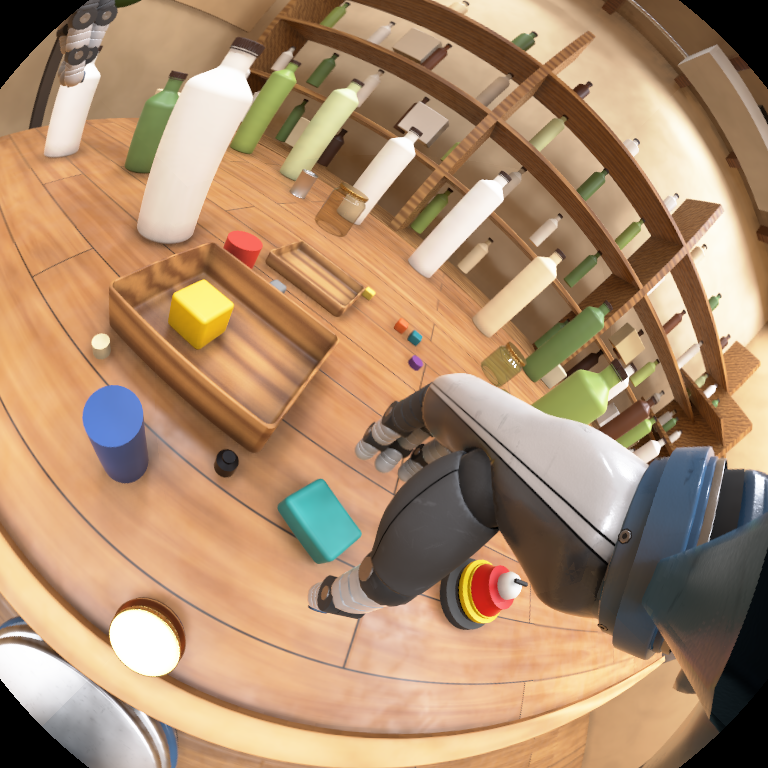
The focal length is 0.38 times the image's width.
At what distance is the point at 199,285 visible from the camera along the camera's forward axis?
279 mm

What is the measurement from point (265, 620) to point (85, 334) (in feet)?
1.123

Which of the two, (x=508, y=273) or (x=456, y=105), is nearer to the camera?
(x=456, y=105)

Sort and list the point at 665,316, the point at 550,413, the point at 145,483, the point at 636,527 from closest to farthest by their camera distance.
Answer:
the point at 636,527 < the point at 145,483 < the point at 550,413 < the point at 665,316

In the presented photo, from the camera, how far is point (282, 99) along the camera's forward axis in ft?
2.280

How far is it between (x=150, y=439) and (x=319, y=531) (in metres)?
0.179

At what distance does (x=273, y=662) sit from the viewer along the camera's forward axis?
0.498 ft

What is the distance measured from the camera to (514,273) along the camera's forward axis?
214.7 centimetres

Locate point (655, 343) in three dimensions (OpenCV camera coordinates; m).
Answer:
(2.275, -0.339, 1.679)

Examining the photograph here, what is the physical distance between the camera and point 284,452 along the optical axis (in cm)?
29.6

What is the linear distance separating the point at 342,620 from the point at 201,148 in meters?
0.584

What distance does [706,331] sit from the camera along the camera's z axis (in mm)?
1316

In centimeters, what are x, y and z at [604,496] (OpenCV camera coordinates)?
(5.7, 2.9, 5.7)

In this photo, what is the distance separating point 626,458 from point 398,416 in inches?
6.33

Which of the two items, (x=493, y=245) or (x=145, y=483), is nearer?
(x=145, y=483)

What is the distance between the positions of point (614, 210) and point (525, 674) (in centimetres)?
283.5

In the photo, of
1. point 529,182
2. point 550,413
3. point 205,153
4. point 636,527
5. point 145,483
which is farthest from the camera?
point 529,182

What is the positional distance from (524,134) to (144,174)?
240.9cm

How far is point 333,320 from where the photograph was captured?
0.500 metres

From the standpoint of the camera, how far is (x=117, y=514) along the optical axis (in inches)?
5.90

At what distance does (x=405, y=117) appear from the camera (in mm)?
1212

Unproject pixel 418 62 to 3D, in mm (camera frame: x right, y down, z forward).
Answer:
(209, -1946, 978)

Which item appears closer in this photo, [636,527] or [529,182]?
[636,527]
